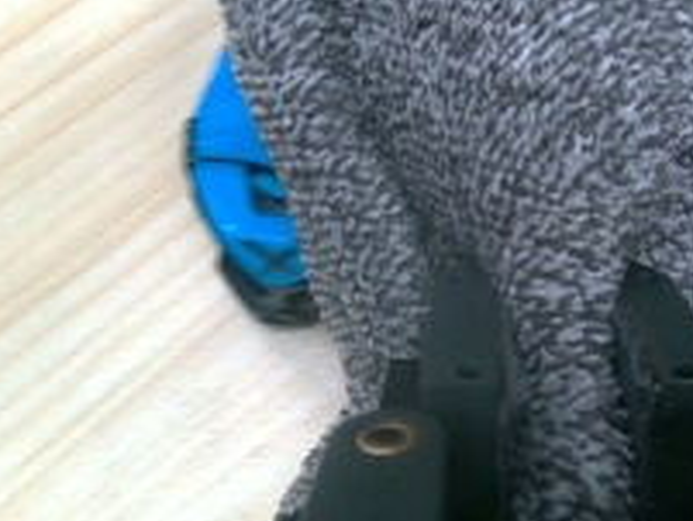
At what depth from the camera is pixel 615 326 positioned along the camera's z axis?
0.285 feet

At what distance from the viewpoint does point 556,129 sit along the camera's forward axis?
98mm

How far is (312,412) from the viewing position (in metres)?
0.147

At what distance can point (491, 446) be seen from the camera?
7.4 centimetres

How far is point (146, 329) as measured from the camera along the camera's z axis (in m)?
0.156

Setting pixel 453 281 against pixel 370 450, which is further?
pixel 453 281

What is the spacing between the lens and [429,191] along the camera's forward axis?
0.105 meters

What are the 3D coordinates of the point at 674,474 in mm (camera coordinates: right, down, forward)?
(33, 22, 71)

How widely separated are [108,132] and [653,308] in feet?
0.415

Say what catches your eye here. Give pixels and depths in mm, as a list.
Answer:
- cloth (574,119): 98 mm

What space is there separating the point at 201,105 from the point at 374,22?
0.047m

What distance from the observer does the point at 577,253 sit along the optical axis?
92 mm

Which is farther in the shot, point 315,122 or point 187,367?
point 187,367

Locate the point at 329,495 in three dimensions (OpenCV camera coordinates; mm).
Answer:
(-1, 20, 64)

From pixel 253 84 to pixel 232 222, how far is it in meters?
0.031

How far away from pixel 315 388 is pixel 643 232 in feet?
0.248

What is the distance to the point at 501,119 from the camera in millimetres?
101

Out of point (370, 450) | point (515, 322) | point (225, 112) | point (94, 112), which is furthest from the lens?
point (94, 112)
